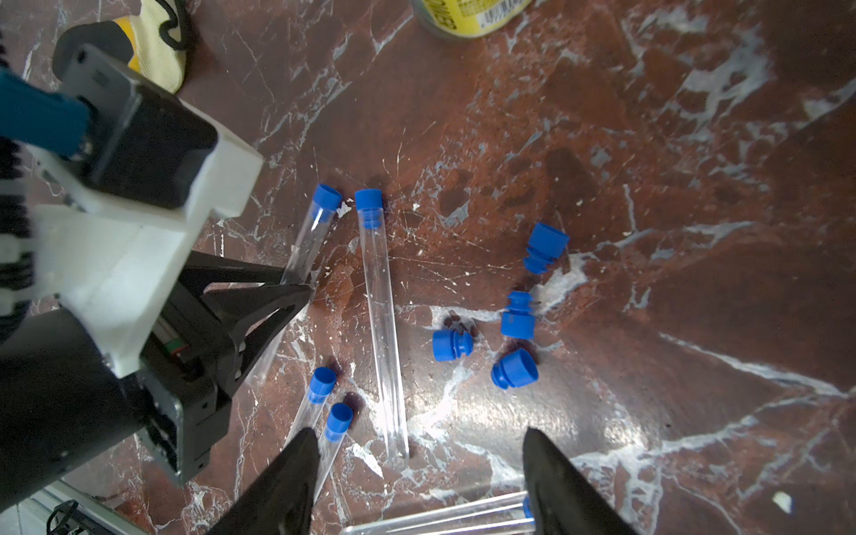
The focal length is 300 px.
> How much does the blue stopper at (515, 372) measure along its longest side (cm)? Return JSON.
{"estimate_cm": 2.3}
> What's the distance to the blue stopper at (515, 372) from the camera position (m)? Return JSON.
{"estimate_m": 0.146}
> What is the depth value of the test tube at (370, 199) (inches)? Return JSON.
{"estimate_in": 6.8}
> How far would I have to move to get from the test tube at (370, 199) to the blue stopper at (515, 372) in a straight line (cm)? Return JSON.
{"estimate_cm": 11.6}
